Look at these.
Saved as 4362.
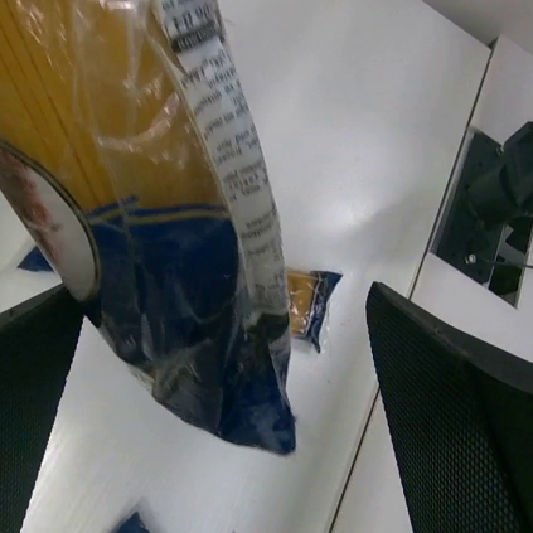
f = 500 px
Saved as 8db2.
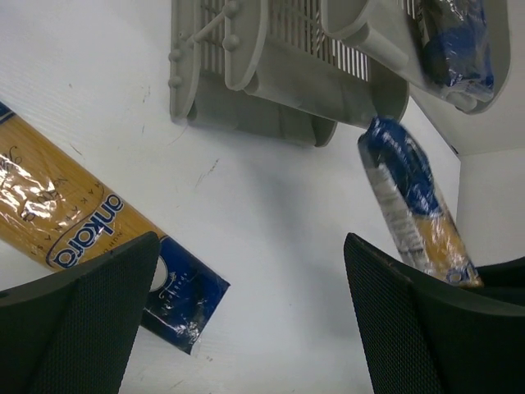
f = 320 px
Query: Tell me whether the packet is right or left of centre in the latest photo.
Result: Right.
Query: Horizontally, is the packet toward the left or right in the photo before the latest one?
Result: Left.
